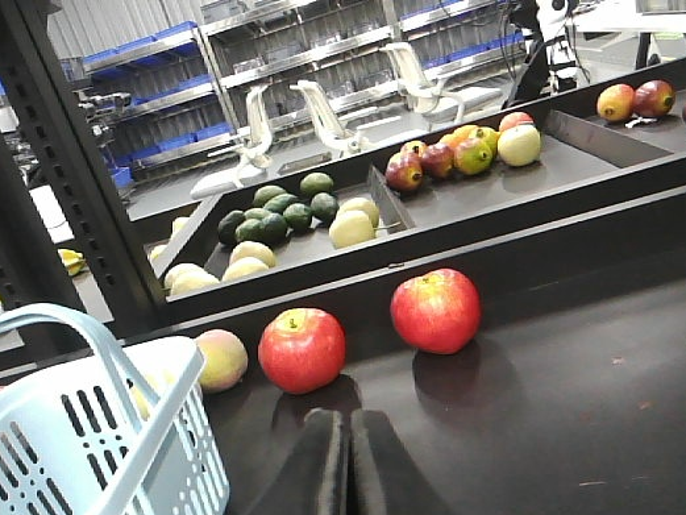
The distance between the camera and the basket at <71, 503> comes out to 0.61m.
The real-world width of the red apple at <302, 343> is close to 0.10m.
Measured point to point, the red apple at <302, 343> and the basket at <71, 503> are 0.27m apart.
